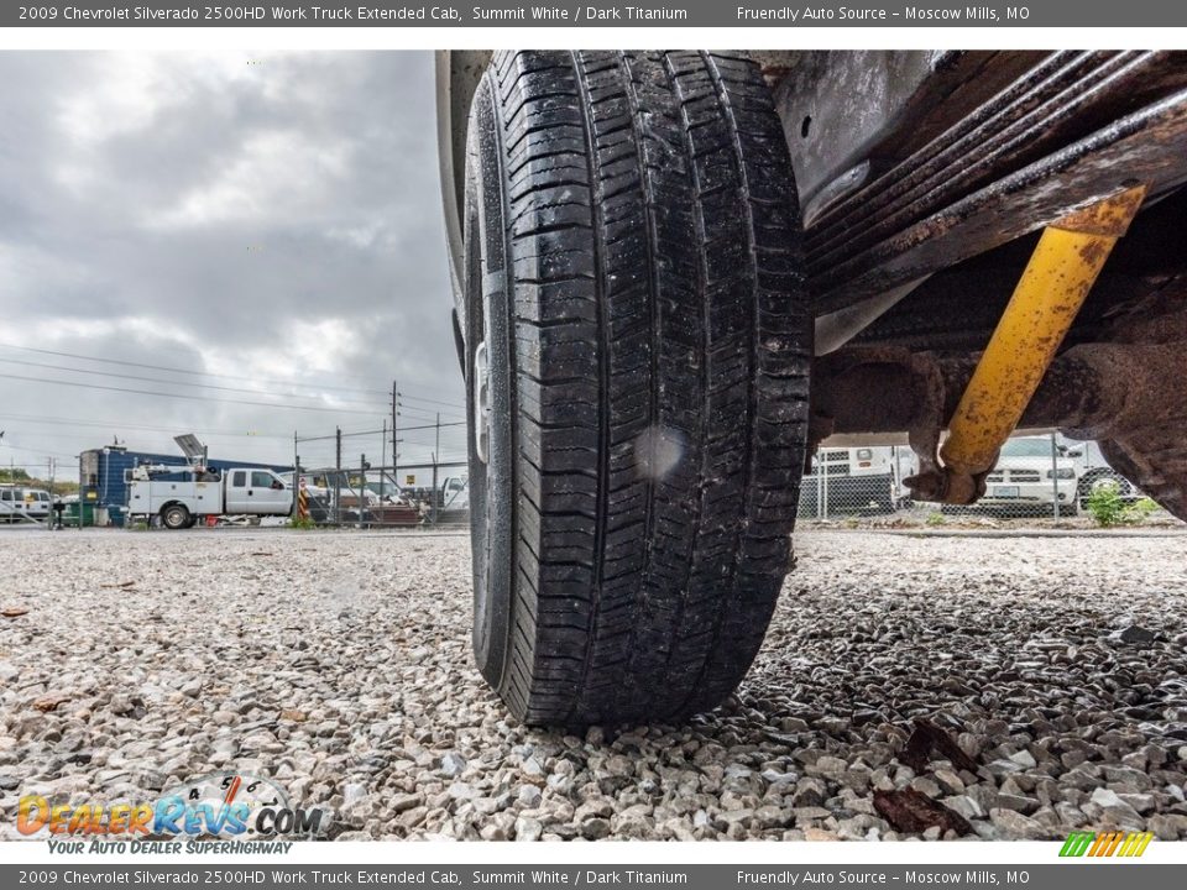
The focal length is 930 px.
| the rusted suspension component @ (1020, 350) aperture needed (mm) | 73 |
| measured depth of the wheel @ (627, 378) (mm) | 955 |
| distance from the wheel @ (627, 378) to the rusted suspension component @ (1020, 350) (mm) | 476 |
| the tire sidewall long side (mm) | 693 |
